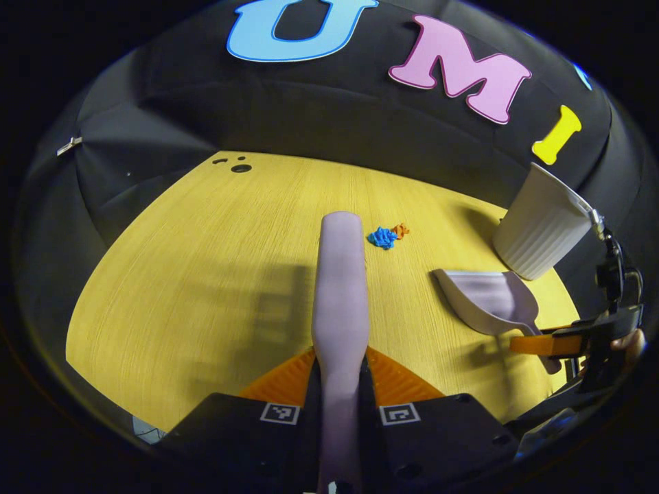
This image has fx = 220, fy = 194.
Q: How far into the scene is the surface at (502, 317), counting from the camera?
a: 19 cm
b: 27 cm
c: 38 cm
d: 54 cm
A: b
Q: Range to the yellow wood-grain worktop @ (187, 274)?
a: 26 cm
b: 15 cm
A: a
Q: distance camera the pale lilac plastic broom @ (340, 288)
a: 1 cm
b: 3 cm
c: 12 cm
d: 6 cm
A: c
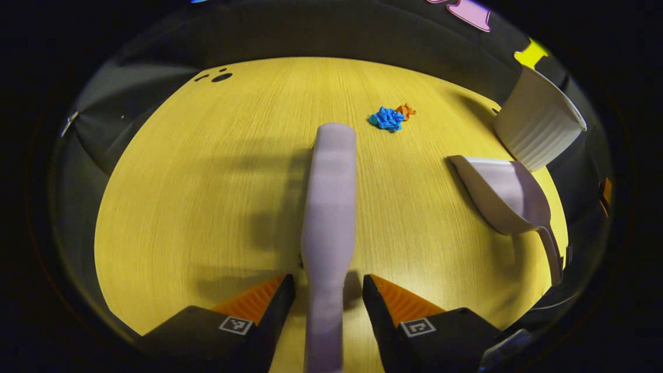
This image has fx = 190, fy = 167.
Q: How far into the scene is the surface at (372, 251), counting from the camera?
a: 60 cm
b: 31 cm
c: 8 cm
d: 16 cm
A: d
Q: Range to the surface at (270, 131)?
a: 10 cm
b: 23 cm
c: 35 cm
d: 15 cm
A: b
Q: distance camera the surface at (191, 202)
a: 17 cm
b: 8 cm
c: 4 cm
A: a
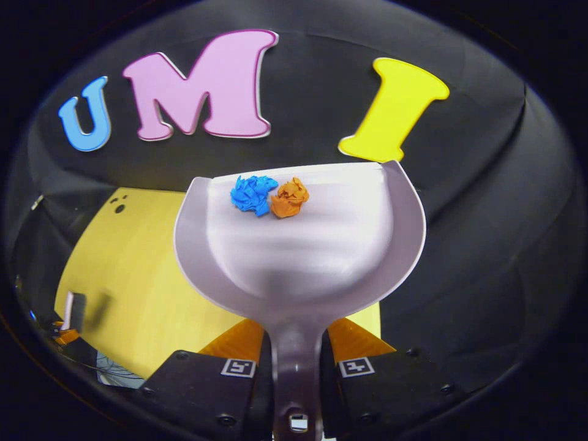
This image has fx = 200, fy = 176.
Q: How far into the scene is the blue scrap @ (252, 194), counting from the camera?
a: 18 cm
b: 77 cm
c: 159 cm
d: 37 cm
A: a
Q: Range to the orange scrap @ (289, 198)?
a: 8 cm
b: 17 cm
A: b
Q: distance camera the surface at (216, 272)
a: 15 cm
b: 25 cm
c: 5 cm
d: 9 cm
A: a
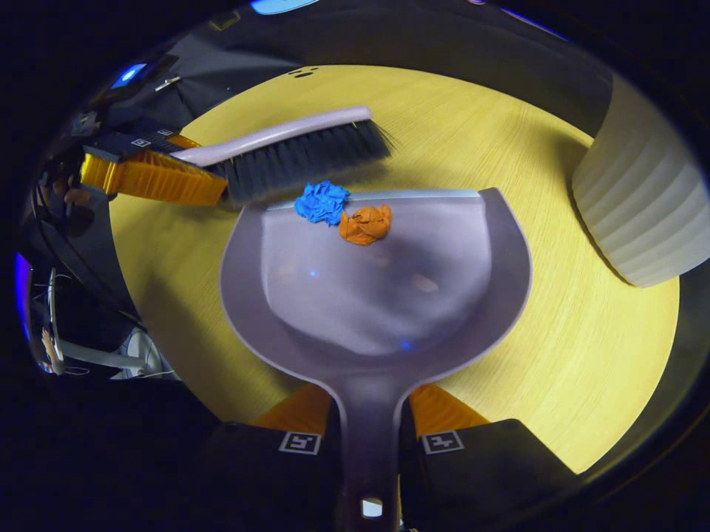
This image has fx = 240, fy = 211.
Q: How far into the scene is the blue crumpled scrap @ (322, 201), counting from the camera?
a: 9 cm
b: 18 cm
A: b
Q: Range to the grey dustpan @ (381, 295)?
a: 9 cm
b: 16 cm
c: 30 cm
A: b
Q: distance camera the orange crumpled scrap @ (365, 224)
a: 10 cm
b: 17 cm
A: b
